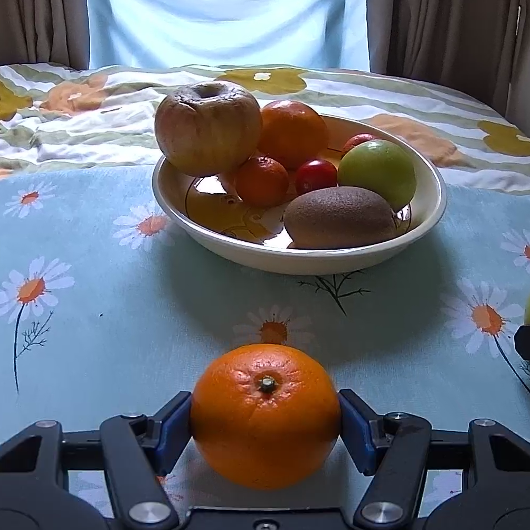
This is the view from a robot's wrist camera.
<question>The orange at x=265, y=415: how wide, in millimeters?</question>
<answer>50 millimeters</answer>
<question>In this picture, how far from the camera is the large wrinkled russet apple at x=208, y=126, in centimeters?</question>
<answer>Looks like 21.6 centimeters.</answer>
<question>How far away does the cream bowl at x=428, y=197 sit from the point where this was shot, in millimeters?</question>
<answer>It's about 245 millimeters away.</answer>
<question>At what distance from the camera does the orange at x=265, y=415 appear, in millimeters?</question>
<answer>It's about 120 millimeters away.</answer>
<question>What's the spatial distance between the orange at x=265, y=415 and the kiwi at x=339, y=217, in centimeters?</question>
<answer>Roughly 12.9 centimeters.</answer>
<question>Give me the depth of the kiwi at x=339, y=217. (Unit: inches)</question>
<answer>Estimated at 8.3 inches.</answer>
